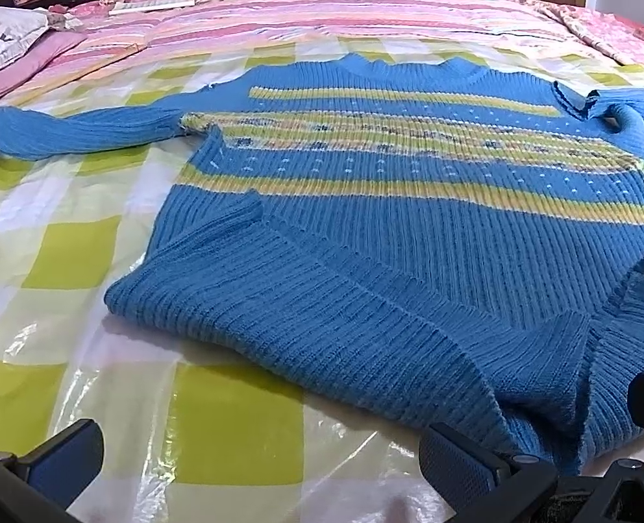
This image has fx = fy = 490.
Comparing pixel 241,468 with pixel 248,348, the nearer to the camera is pixel 241,468.
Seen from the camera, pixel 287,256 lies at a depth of 0.247m.
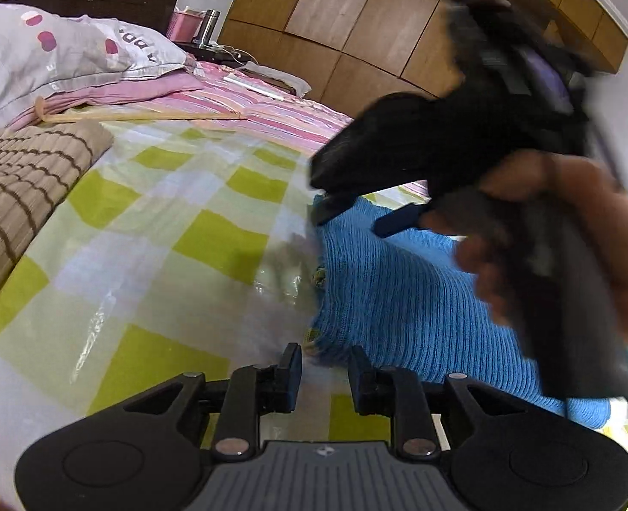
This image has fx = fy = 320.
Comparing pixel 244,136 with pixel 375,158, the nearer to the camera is pixel 375,158.
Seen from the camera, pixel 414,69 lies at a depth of 1.862m.
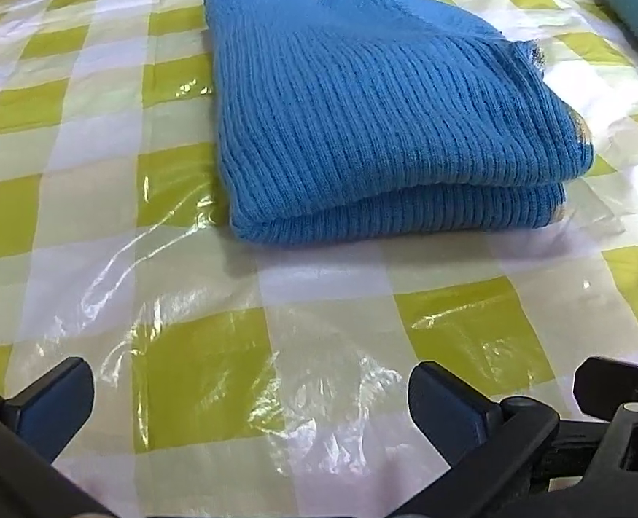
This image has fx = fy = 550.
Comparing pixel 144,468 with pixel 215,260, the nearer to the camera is pixel 144,468.
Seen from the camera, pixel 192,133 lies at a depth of 0.304m.
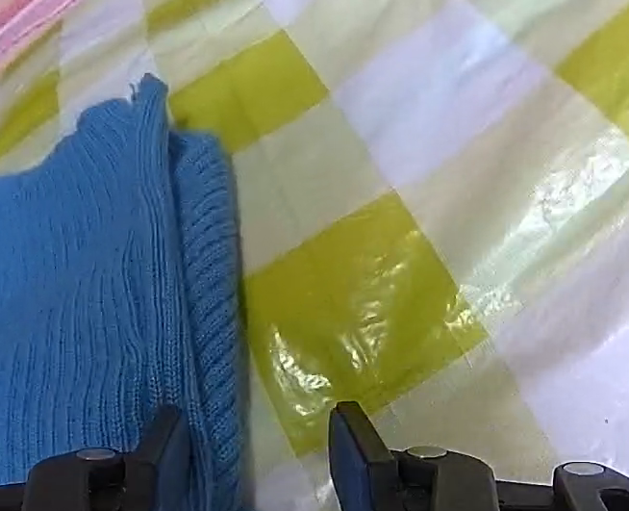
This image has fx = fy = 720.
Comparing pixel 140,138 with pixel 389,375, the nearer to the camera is pixel 389,375.
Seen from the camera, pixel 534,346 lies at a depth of 0.152m.
